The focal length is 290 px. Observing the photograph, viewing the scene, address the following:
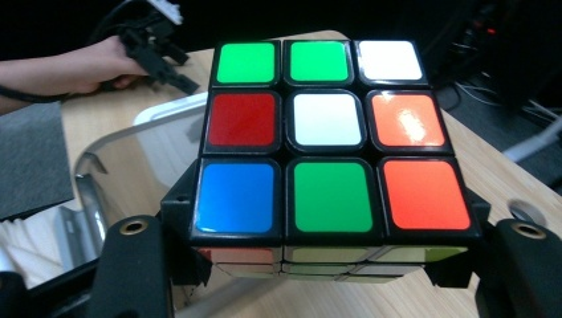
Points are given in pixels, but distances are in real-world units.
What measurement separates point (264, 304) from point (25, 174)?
136.7cm

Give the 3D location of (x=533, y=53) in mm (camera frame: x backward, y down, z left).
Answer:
(-1394, -512, -1232)

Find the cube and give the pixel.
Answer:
[332,141]

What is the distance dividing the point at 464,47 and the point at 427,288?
1849 millimetres

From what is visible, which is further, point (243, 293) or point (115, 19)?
point (115, 19)

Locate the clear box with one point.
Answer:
(100, 199)

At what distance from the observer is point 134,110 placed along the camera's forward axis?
43.0cm

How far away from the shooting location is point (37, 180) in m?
1.162

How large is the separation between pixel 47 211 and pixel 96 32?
25.7 cm

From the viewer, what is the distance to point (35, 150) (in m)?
1.259

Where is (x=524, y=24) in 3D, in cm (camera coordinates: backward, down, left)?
(-147.9, -69.3, -125.8)

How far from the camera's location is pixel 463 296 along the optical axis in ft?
1.015

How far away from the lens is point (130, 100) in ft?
1.458

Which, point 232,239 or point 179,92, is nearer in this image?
point 232,239

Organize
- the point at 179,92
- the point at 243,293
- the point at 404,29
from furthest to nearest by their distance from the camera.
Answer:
1. the point at 404,29
2. the point at 179,92
3. the point at 243,293

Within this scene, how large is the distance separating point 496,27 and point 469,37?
0.139m

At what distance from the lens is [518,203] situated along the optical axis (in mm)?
410

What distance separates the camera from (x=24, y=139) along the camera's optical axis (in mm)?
1288

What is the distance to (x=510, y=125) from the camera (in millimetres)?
1722
